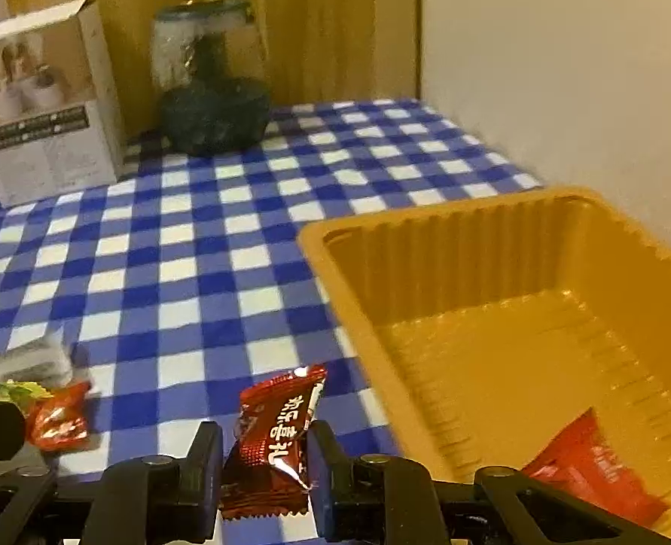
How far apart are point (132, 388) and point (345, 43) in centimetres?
53.1

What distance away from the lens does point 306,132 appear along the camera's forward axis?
0.633 metres

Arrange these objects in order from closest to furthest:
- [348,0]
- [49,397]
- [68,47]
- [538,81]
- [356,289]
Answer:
[49,397], [356,289], [68,47], [538,81], [348,0]

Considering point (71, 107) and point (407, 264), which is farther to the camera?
point (71, 107)

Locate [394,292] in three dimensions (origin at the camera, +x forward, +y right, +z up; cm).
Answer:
(33.8, 3.5, -1.2)

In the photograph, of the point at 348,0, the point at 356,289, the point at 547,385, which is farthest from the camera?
the point at 348,0

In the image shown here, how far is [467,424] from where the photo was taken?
10.98 inches

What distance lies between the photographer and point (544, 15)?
0.453 meters

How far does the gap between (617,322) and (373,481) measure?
11.47 inches

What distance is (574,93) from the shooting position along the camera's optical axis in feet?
1.462

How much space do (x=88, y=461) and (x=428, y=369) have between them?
0.625ft

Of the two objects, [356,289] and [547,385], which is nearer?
[547,385]

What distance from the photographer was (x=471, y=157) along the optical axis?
1.846 ft

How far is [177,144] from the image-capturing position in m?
0.579

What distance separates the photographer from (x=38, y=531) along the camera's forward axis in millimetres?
68

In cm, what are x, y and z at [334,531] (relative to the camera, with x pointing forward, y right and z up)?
(9.2, 0.1, -4.5)

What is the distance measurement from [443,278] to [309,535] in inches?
7.04

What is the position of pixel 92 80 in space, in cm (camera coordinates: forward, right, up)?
(47.8, -22.5, 18.6)

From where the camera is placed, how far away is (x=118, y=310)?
0.364m

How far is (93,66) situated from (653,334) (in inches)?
20.29

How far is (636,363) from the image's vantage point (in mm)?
308

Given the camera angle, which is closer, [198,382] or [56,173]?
[198,382]

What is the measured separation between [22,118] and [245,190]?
23.5 centimetres
